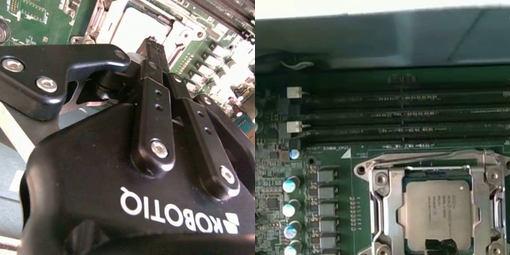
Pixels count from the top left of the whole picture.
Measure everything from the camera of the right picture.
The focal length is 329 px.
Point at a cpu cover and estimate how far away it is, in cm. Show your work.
Pixel: (384, 212)
Endpoints: (370, 216), (505, 209)
Size in pixels = sqrt((505 - 370)^2 + (216 - 209)^2) = 135 px
Actual size ≈ 8.3 cm
Depth = focal length * actual size / size in pixels = 329 * 8.3 / 135 = 20.2 cm
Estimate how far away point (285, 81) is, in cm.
20.9
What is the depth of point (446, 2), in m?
0.059
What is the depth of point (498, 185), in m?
0.200
